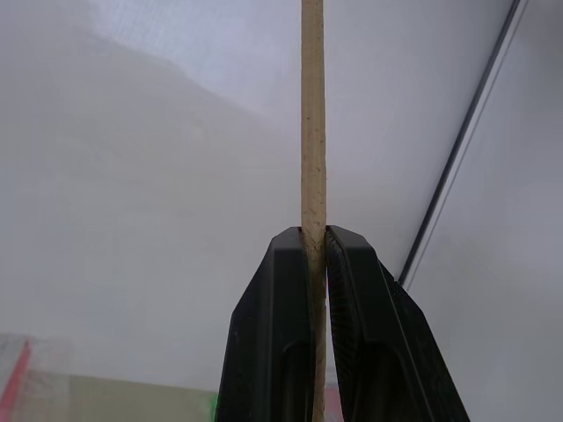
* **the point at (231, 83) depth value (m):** 0.470
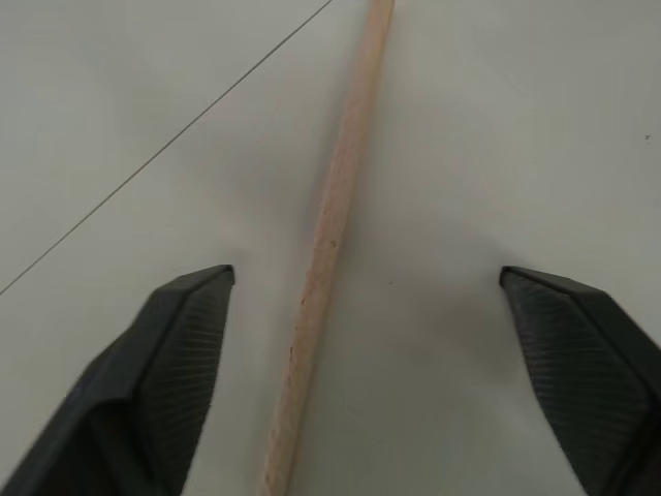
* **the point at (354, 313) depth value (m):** 0.103
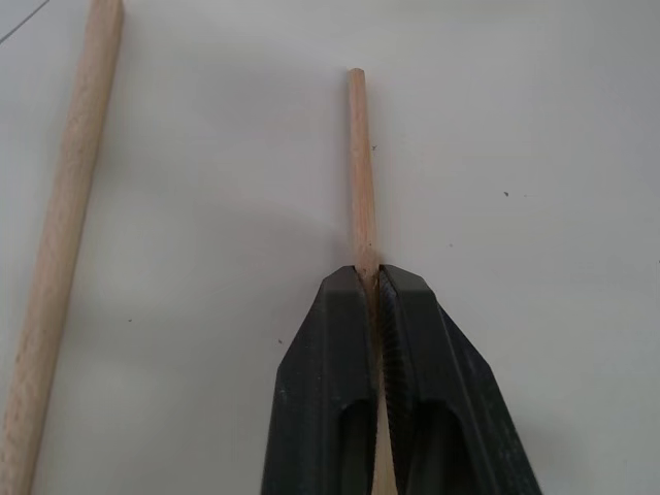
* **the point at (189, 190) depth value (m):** 0.105
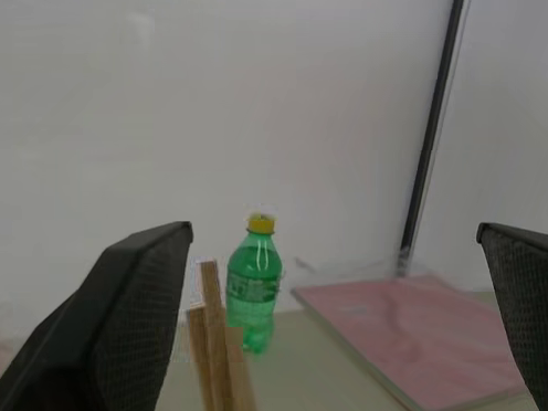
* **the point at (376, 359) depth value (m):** 0.501
